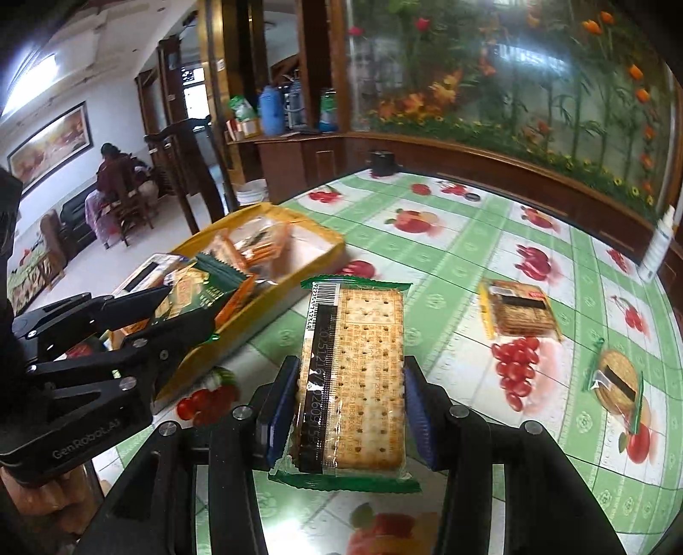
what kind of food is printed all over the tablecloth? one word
fruit

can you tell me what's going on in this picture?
a black gripper is holding a wrapped pack of crackers over a table with a green and white cloth, with more snack packs around and a person sitting in the background.

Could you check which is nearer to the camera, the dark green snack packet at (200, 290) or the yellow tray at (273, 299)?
The dark green snack packet

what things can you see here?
wrapped crackers, yellow box, table, black gripper, chair, framed picture

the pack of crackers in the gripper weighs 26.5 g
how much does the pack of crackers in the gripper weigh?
26.5 g

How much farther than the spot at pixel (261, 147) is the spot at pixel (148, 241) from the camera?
~683 mm

